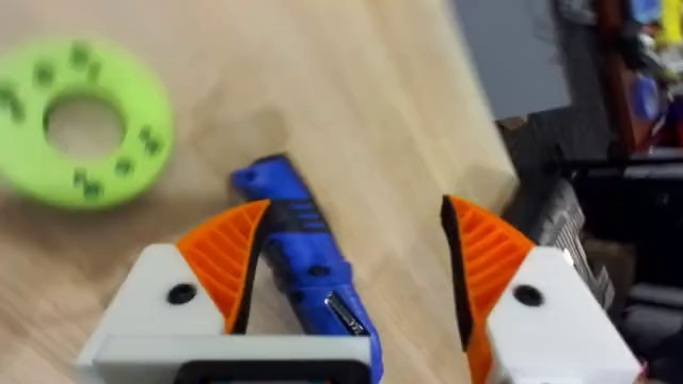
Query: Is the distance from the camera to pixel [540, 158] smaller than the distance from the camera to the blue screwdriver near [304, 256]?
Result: no
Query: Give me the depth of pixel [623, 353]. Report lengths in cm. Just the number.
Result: 10.7
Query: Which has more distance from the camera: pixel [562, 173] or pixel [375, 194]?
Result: pixel [562, 173]
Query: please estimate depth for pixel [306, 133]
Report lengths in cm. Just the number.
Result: 31.8
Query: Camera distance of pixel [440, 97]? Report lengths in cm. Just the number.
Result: 42.1
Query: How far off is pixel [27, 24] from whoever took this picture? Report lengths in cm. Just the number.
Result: 20.7
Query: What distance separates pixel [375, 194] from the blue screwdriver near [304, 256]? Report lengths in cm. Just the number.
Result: 11.2
